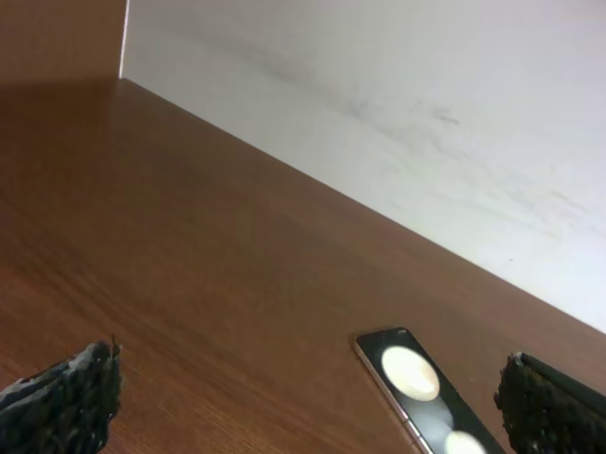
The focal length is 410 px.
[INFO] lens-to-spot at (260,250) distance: 44cm.
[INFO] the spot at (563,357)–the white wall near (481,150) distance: 28cm.
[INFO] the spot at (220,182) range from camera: 53cm.
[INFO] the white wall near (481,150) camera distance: 55cm.
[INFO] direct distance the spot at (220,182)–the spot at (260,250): 14cm.
